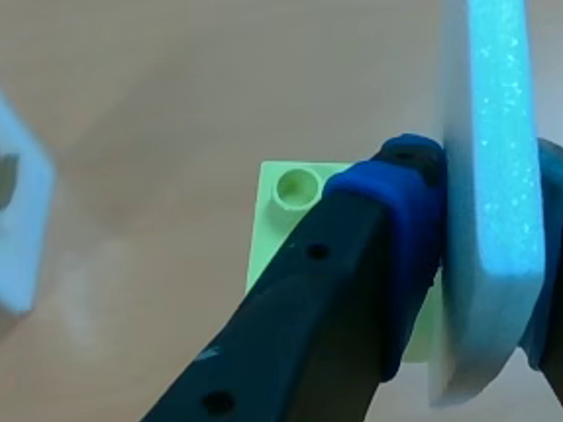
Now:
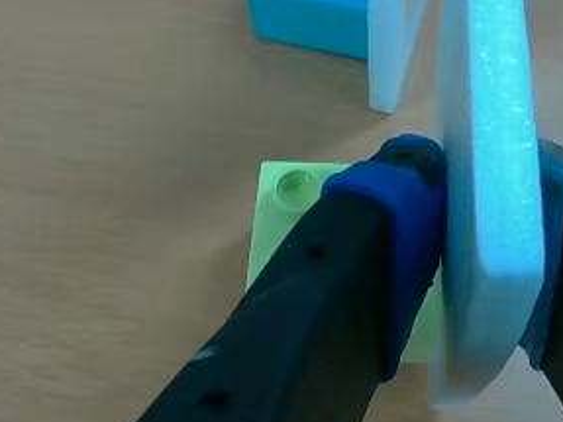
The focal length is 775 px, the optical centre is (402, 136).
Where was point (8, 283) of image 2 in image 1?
out of view
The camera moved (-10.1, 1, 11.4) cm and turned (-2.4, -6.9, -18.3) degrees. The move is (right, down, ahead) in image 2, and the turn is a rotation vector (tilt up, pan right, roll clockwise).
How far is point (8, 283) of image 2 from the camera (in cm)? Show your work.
In image 1: out of view, so can't triangulate
Depth by eye ~ 14.9 cm
